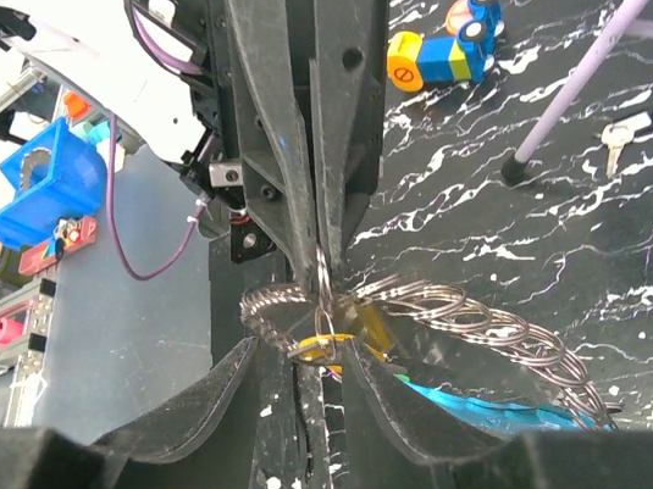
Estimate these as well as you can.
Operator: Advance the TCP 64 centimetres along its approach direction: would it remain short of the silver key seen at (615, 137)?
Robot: no
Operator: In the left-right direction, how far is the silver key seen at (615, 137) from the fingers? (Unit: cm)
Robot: 28.6 centimetres right
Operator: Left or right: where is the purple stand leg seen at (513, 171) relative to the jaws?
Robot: right
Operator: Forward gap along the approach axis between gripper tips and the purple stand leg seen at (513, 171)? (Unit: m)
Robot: 0.304 metres
